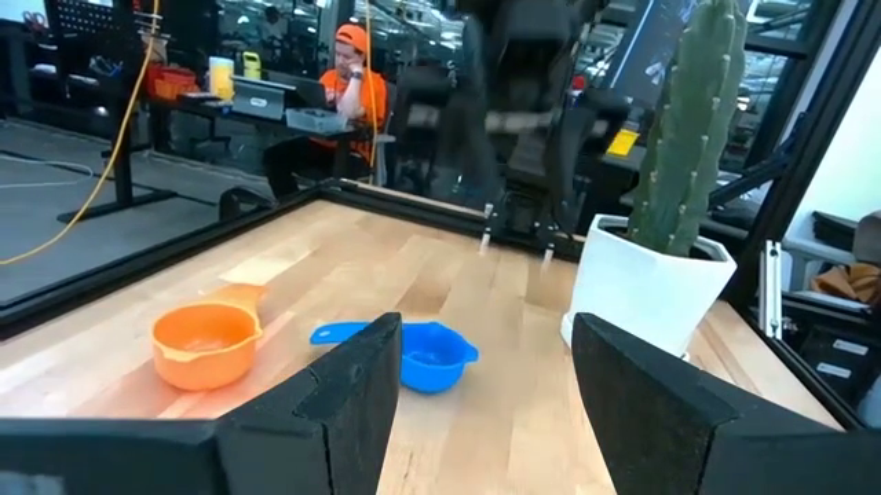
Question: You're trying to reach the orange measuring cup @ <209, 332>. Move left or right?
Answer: left

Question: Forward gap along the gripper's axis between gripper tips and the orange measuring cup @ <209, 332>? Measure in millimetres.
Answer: 216

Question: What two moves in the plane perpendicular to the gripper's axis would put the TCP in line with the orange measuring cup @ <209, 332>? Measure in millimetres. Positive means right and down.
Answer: (-200, 127)

